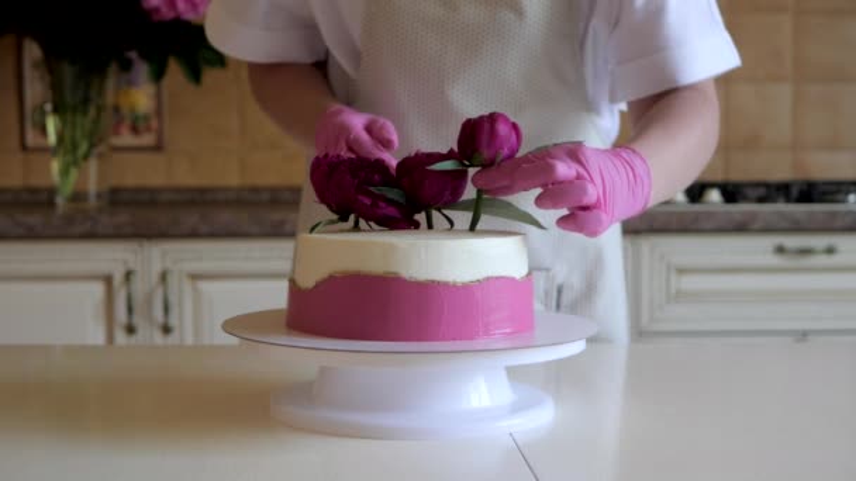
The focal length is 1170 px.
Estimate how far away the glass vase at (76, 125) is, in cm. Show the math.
Edge pixels: (61, 59), (61, 211)
Actual span ≈ 28.2 cm
Span in pixels = 211 − 59 = 152 px
Depth = focal length × actual span / span in pixels = 1170 × 28.2 / 152 = 217.1 cm
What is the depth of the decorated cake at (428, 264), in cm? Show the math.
Edge pixels: (309, 228), (544, 228)
Actual span ≈ 14.4 cm
Span in pixels = 544 − 309 = 235 px
Depth = focal length × actual span / span in pixels = 1170 × 14.4 / 235 = 71.7 cm
